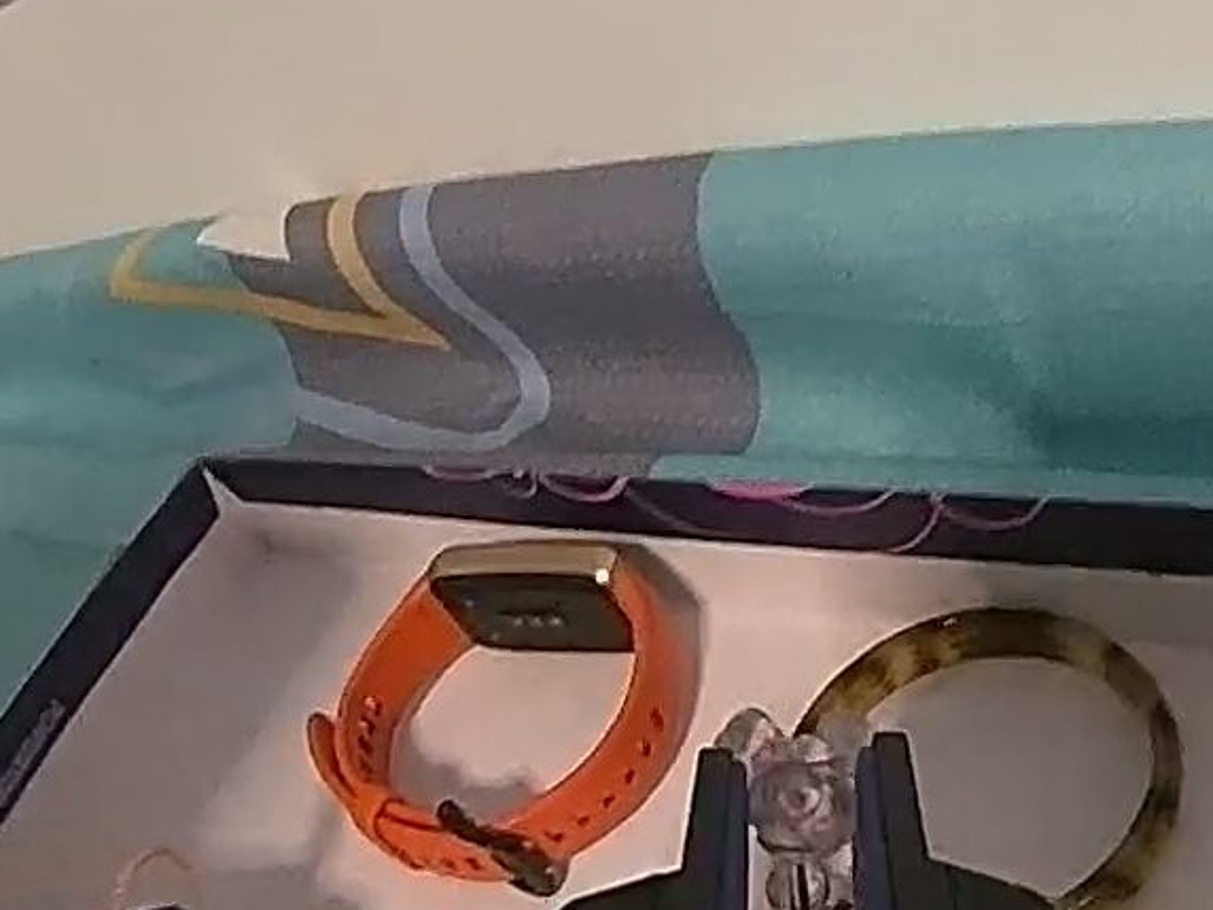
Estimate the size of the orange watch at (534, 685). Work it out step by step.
Physical span ≈ 6.6 cm
Opposite edges: (397, 856), (637, 559)
Span in the image = √((637 − 397)² + (856 − 559)²) = 382 px
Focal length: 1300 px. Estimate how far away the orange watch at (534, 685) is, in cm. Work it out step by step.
Distance = focal length × physical span ÷ span in the image = 1300 × 6.6 ÷ 382 = 22.5 cm
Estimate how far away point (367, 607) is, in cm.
27.0
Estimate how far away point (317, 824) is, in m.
0.232
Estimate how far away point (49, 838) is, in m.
0.239
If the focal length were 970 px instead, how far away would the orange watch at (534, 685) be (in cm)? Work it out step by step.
Distance = focal length × physical span ÷ span in the image = 970 × 6.6 ÷ 382 = 16.8 cm
